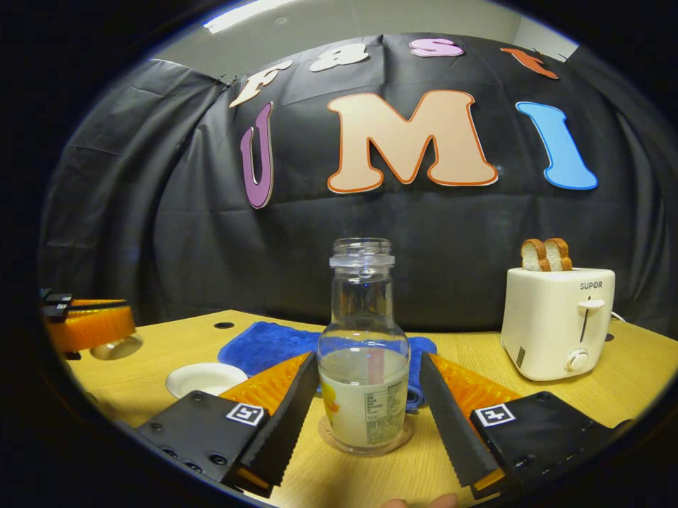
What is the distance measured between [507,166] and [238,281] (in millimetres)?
800

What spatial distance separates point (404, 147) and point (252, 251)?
50.2 cm

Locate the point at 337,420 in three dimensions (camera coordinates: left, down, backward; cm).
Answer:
(0.7, 12.6, -11.2)

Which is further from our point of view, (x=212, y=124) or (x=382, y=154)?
(x=212, y=124)

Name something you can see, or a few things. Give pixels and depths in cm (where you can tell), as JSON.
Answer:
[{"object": "open white teacup", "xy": [204, 378], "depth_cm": 18.0}, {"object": "wooden table", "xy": [629, 382]}, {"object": "cream toaster", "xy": [557, 324], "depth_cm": 14.9}, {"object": "blue cloth", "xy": [261, 346], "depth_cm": 33.5}, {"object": "clear glass water bottle", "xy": [363, 373]}, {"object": "round coaster", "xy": [331, 439]}]

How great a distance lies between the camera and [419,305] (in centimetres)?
45.2

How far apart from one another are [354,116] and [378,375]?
564 millimetres

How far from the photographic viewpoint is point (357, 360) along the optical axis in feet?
0.36

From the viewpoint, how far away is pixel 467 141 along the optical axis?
0.36 metres

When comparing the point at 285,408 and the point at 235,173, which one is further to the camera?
the point at 235,173

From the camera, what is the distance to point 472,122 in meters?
0.35

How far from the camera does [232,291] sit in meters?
0.68

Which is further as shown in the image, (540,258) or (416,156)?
(416,156)

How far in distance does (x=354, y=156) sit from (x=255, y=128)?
34.3 centimetres

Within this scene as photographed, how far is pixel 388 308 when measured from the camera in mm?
124

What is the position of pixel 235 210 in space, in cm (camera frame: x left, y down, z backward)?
(33.2, -15.4, -64.7)

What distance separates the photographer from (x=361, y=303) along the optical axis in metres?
0.12

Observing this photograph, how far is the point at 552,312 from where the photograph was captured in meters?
0.16
